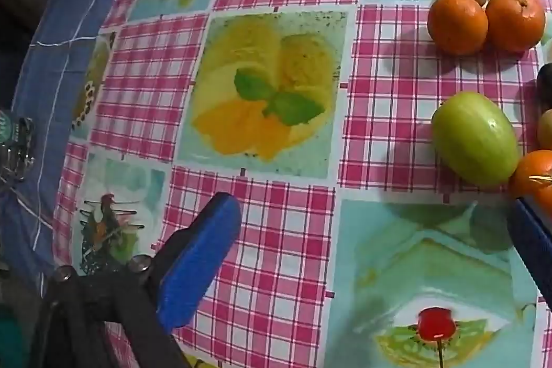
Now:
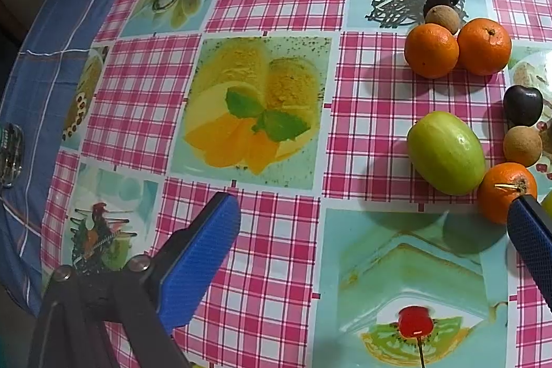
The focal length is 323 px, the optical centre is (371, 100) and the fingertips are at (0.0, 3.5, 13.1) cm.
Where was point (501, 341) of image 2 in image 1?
[527, 345]
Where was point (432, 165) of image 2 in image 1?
[458, 152]
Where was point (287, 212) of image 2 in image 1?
[300, 203]
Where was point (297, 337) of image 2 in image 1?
[308, 337]
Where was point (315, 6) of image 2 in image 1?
out of view
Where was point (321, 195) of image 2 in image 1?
[337, 185]
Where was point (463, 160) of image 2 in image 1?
[494, 148]
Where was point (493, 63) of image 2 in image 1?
[525, 37]
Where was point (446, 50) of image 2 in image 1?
[474, 23]
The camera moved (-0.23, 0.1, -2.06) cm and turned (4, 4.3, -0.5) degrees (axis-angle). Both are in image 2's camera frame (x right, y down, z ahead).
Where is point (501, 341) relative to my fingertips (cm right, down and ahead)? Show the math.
Match in image 1: (527, 345)
Lens distortion: too large to triangulate
Depth ≈ 14.1 cm
Right of the camera ≈ 7.8 cm
Down from the camera ≈ 14.4 cm
From the fingertips = (right, down, depth) - fingertips = (7.8, 14.4, 14.1) - (0.0, 3.5, 13.1) = (7.8, 10.9, 1.0) cm
Would closing now pinch that exact spot? no
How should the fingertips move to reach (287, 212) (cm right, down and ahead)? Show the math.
Match in image 1: (300, 203)
Lens distortion: too large to triangulate
Depth ≈ 18.9 cm
Right of the camera ≈ -5.2 cm
Down from the camera ≈ 7.0 cm
From the fingertips = (right, down, depth) - fingertips = (-5.2, 7.0, 18.9) - (0.0, 3.5, 13.1) = (-5.2, 3.5, 5.8) cm
Would closing now pinch that exact spot? no
